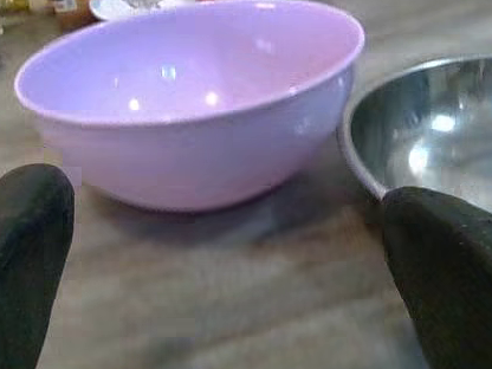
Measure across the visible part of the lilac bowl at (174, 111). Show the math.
Real size ~ 11.2 cm
Opposite edges: (46, 142), (354, 70)
Size in pixels = sqrt((354 - 46)**2 + (142 - 70)**2) = 316 px
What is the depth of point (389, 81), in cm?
21.6
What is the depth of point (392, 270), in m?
0.099
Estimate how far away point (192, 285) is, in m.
0.170
